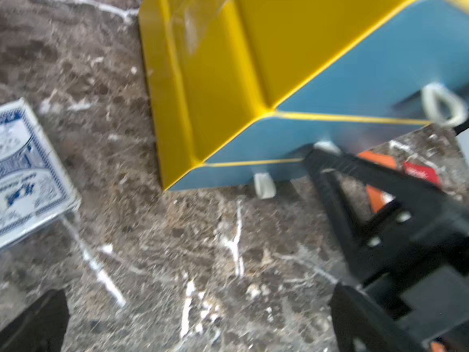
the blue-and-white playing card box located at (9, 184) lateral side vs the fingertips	left
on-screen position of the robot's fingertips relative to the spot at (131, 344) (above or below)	above
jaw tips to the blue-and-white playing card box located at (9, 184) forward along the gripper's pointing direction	0.097 metres
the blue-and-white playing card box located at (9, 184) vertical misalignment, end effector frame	0.022 metres down
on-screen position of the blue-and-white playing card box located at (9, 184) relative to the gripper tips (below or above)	above
